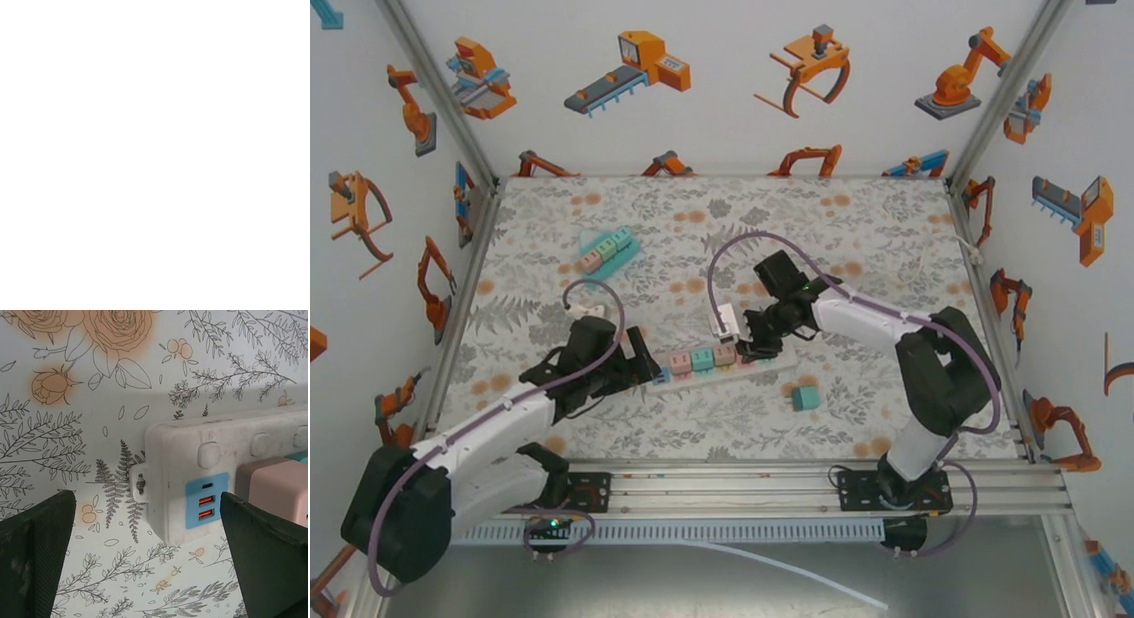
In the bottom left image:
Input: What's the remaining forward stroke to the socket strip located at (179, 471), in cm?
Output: About 1.2 centimetres.
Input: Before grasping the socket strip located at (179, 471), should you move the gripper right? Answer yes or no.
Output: Yes.
